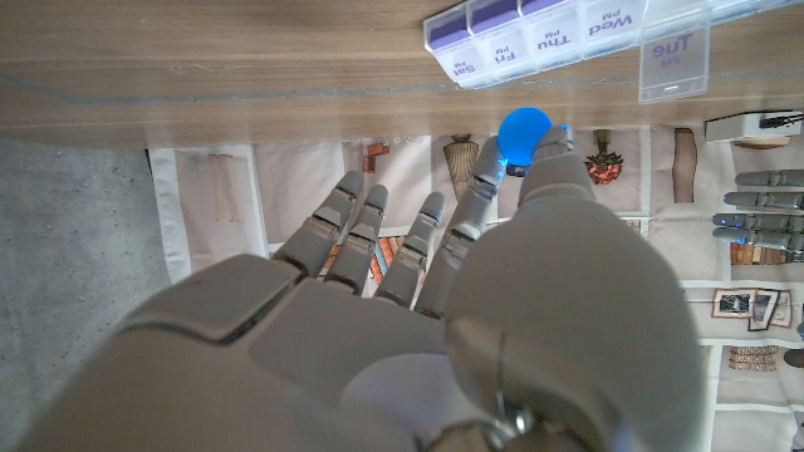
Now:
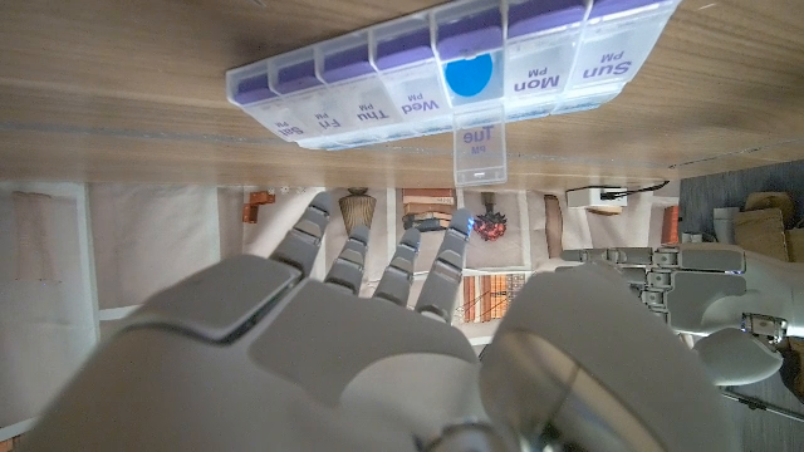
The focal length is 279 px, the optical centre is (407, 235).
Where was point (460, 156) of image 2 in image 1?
[647, 71]
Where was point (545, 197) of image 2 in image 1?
[676, 131]
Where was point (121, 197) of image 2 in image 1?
[274, 155]
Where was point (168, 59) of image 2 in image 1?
[385, 17]
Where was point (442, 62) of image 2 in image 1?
out of view
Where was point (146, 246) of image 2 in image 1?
[294, 195]
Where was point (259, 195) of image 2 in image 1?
[375, 147]
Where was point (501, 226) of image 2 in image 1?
[616, 168]
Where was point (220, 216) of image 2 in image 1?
[345, 167]
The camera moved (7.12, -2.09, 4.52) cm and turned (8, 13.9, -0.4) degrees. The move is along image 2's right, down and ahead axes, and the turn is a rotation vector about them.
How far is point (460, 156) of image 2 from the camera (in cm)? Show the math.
Same point in image 1: (647, 71)
Lens distortion: small, but non-square pixels can throw off triangulation
Depth by eye: about 17.7 cm
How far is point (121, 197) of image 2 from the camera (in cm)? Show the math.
Same point in image 1: (274, 155)
Lens distortion: small
Without the rotation = (274, 155) rotated by (-8, -13.9, 0.4) degrees = (185, 185)
Shift in x = 185 - 121 = 64 px
Pixels from centre = 185 - 407 = -222 px
Depth = (focal length * move right - pixels from centre * move ahead) / shift = (279 * 7.12 - (-222) * 4.52) / 64 = (1986.48 - (-1003.44)) / 64 = 2989.92 / 64 = 46.7 cm
